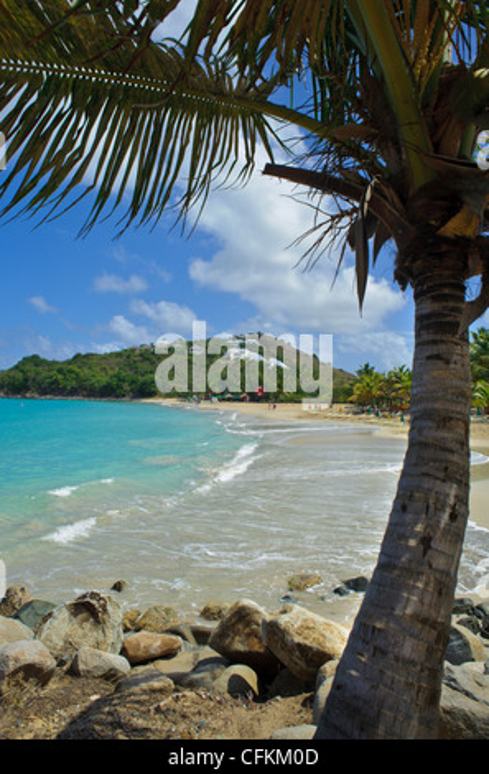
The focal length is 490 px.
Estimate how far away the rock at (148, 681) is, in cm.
302.3
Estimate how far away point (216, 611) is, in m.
5.422
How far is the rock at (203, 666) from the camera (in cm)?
333.2
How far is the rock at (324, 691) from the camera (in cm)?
269.5
